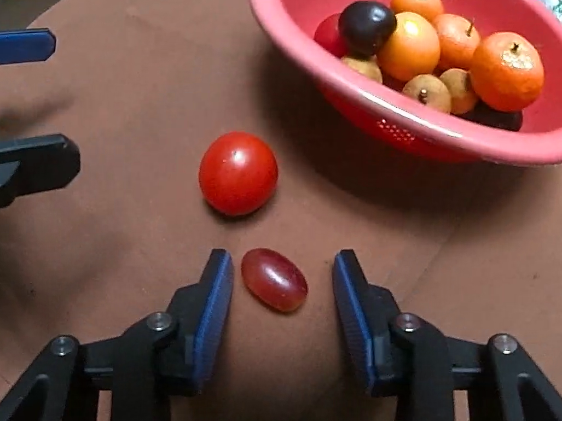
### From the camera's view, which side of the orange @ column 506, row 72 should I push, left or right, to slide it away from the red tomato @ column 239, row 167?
left

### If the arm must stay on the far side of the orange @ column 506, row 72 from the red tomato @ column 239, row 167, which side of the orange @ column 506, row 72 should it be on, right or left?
right

